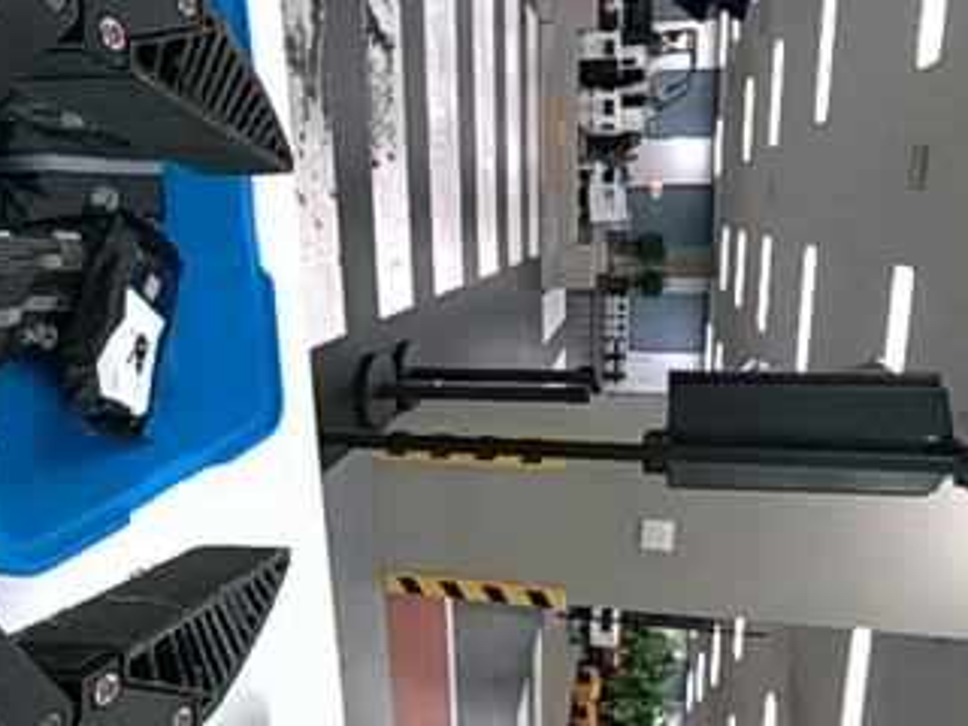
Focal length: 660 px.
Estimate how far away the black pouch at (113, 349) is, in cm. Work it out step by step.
Real size ~ 13.2 cm
Endpoints: (97, 430), (140, 220)
Size in pixels = sqrt((140 - 97)**2 + (430 - 220)**2) = 214 px
Depth = focal length * real size / size in pixels = 660 * 13.2 / 214 = 40.7 cm
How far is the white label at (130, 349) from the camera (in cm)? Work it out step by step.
Real size ~ 6.5 cm
Endpoints: (121, 400), (140, 296)
Size in pixels = sqrt((140 - 121)**2 + (400 - 296)**2) = 106 px
Depth = focal length * real size / size in pixels = 660 * 6.5 / 106 = 40.5 cm
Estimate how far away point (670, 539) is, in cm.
257.6
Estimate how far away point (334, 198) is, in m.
2.333
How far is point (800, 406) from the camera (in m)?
1.734
